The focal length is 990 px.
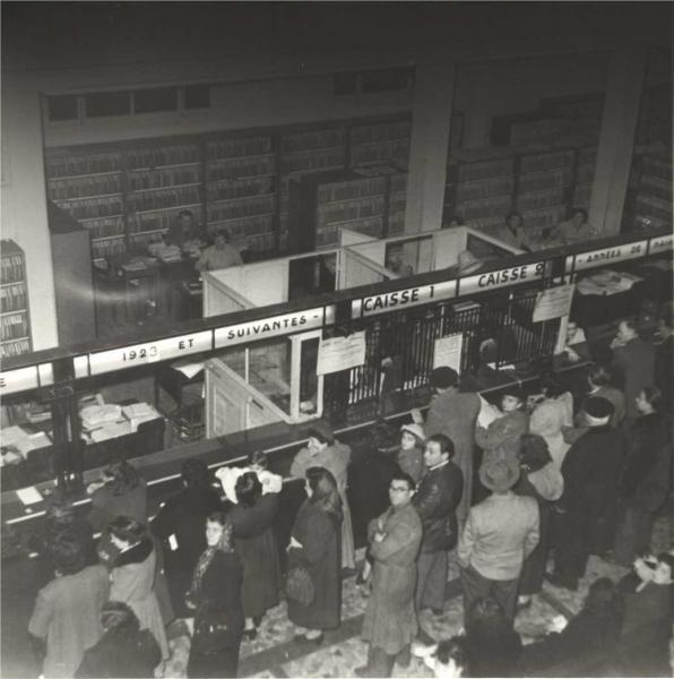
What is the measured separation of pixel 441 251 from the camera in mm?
10586

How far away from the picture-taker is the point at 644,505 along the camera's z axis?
7051mm

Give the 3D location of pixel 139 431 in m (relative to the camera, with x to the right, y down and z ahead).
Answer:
(-1.61, 0.75, 8.07)

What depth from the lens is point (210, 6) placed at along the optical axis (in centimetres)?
897

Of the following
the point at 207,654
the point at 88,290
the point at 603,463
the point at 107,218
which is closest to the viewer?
the point at 207,654

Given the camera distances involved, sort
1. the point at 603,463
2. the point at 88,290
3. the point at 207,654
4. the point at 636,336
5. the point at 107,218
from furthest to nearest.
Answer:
the point at 107,218 → the point at 88,290 → the point at 636,336 → the point at 603,463 → the point at 207,654

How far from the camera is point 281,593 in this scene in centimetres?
682

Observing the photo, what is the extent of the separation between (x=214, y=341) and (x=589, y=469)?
2.67m

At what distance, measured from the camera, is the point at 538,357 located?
9070mm

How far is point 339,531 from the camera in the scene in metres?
6.13

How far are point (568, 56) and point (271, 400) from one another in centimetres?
966

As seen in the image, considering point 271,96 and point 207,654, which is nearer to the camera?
point 207,654

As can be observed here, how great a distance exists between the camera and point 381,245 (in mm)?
9977

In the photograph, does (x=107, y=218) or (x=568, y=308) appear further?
(x=107, y=218)

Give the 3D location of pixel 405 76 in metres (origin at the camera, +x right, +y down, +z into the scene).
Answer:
(0.99, -3.81, 14.34)

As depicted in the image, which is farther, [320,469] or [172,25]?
[172,25]

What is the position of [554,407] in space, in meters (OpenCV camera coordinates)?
(1.54, 0.48, 6.98)

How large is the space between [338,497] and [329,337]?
73.6 inches

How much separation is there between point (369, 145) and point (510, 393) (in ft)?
22.0

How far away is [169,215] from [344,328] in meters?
6.36

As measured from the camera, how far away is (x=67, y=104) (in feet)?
39.2

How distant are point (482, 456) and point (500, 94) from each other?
866 cm

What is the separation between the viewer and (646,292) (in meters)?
10.8
